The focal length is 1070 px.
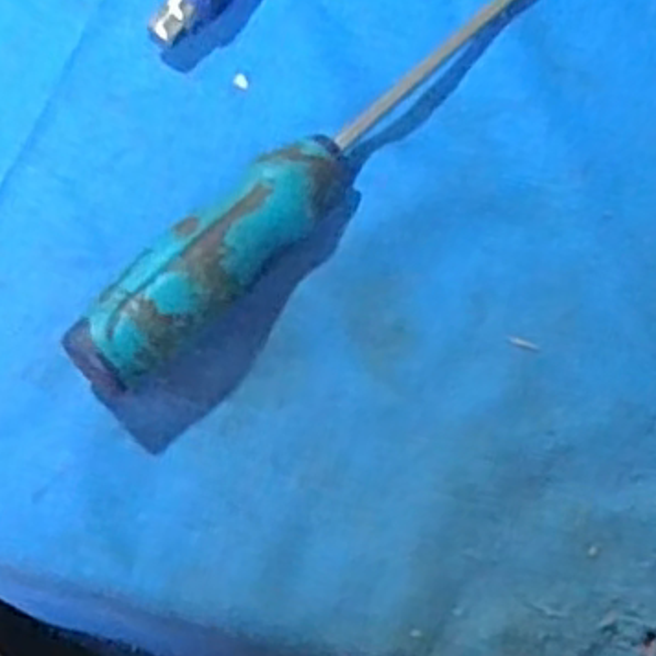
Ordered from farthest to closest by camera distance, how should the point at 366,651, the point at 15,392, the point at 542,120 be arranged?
the point at 542,120 → the point at 15,392 → the point at 366,651

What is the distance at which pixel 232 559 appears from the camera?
0.316 metres

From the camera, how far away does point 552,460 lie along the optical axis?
326 mm

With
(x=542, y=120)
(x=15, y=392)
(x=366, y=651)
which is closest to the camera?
(x=366, y=651)

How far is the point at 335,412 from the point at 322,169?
0.256 ft

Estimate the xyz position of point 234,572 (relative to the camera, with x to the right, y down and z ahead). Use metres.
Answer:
(-0.028, 0.073, 0.315)

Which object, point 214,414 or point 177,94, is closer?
point 214,414

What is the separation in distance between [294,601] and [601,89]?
0.206m

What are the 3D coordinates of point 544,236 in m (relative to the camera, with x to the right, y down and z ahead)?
(0.072, -0.030, 0.359)

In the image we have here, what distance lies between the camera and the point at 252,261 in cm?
33.3

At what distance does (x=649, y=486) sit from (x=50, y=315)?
0.195 m

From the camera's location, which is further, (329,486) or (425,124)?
(425,124)

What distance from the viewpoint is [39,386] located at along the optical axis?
33.7 centimetres

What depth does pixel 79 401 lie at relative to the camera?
333 millimetres

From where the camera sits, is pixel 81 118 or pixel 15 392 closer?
pixel 15 392

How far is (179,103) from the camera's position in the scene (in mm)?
378

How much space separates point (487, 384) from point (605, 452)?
4.1cm

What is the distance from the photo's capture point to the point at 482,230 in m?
0.359

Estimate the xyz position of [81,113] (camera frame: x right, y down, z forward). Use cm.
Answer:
(-8.6, -7.5, 37.7)

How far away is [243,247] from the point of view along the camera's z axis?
1.083 ft

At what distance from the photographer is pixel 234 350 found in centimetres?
34.0

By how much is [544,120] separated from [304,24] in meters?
0.093

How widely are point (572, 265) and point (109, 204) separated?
15.6cm
